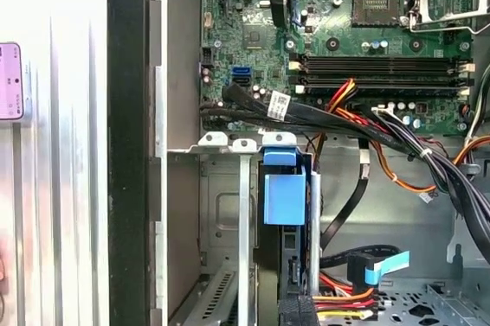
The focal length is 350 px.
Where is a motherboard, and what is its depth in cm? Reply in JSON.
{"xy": [293, 28], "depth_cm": 31.2}
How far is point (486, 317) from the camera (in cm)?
27.4
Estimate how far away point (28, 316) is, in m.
0.352
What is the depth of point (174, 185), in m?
0.256
